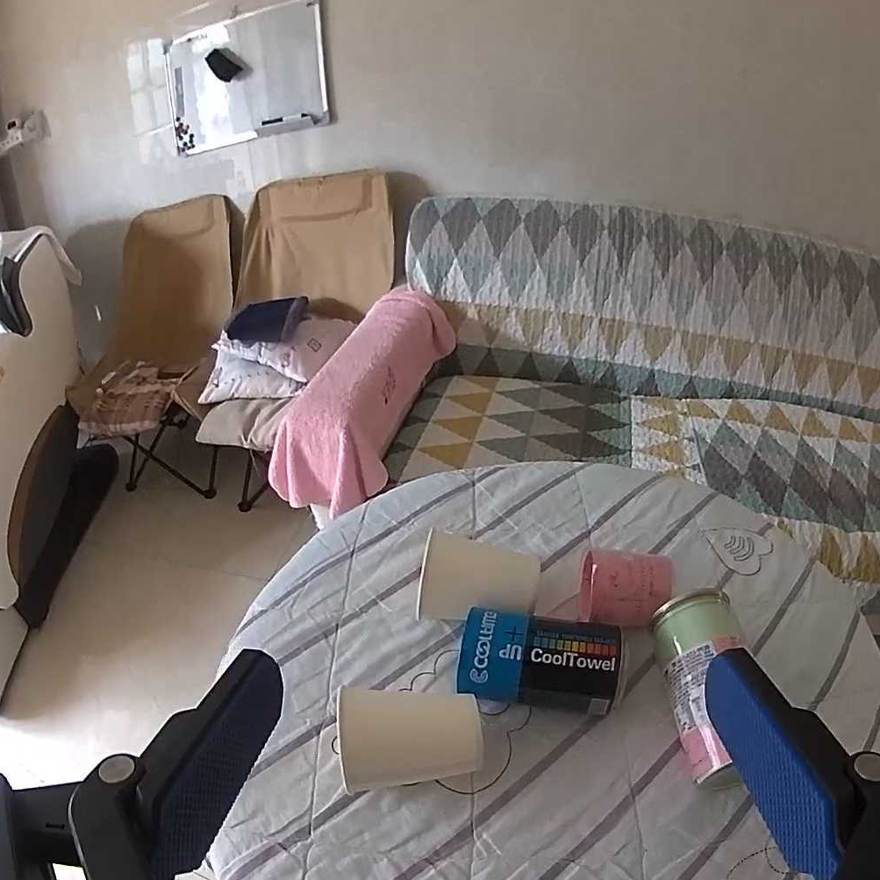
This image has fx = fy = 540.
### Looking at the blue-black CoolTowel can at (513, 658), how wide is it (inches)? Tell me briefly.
Just about 2.3 in.

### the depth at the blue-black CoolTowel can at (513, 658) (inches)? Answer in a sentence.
Its depth is about 13.5 in.

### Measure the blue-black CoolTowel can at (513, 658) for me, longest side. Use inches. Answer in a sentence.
That's around 4.2 in.

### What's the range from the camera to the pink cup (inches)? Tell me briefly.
15.1 in.

